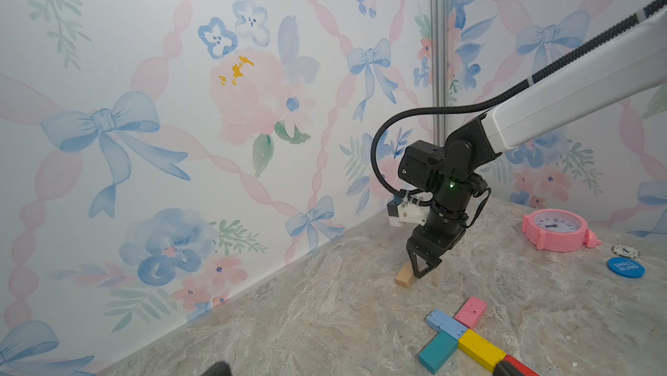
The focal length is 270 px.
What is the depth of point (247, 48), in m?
0.526
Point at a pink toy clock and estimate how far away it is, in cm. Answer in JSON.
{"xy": [555, 229], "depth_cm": 57.5}
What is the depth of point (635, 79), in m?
0.260
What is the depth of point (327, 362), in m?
0.431
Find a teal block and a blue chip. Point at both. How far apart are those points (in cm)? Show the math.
Teal block: pixel (442, 345), depth ≈ 40.9 cm
Blue chip: pixel (627, 268), depth ≈ 48.4 cm
Offset in the image plane ≈ 36.8 cm
Depth offset = 48.4 − 40.9 = 7.5 cm
Straight-line distance = √(offset in the image plane² + depth offset²) = √(36.8² + 7.5²) = 37.6 cm
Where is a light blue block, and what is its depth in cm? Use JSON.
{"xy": [439, 320], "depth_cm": 44.7}
